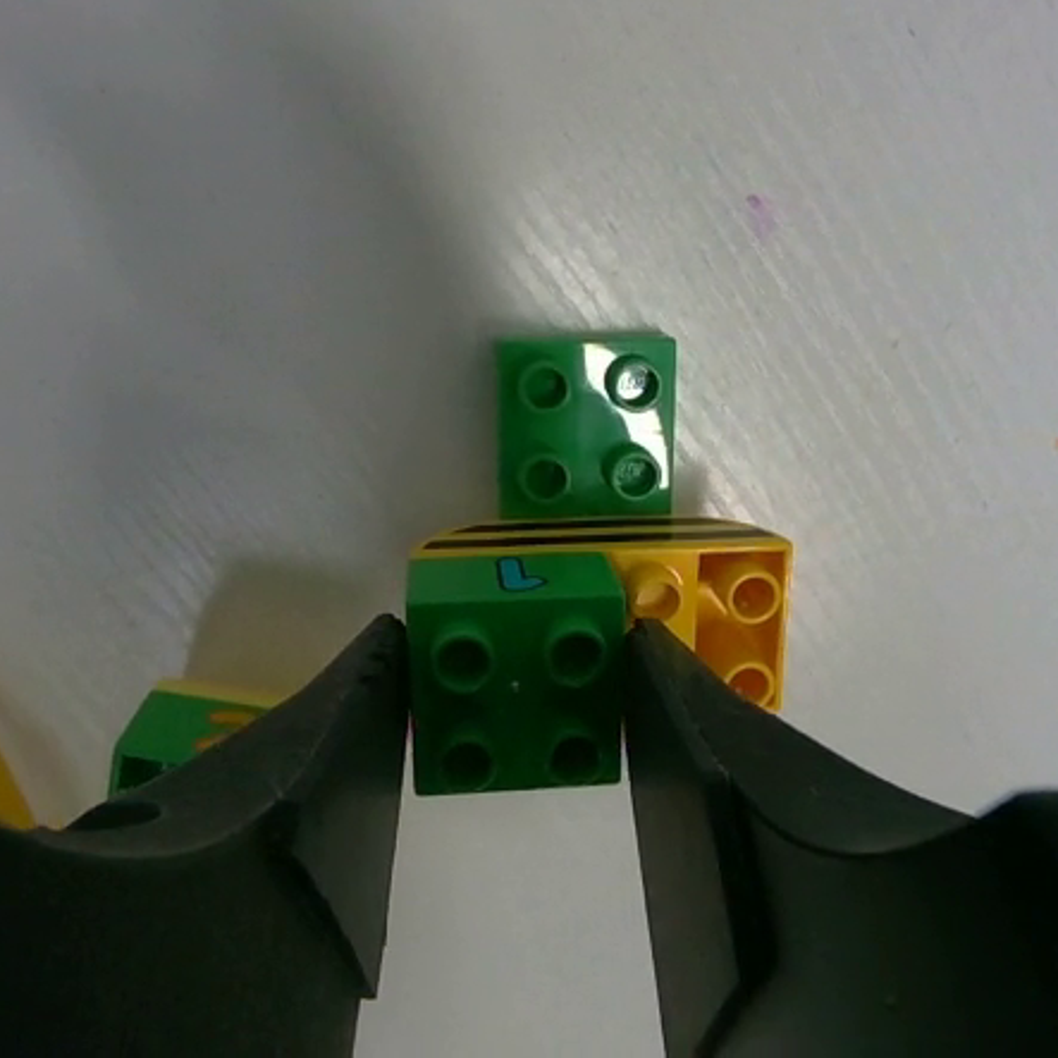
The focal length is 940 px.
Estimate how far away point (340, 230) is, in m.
0.16
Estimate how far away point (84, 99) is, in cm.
15.1
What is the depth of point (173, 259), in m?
0.16
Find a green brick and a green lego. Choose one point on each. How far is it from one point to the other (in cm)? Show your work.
Green brick: at (185, 717), depth ~ 14.9 cm
Green lego: at (512, 634), depth ~ 13.3 cm
Gap in the image plane ~ 5.5 cm
Depth gap = 14.9 - 13.3 = 1.6 cm
Straight-line distance = sqrt(gap in the image plane**2 + depth gap**2) = sqrt(5.5**2 + 1.6**2) = 5.7 cm
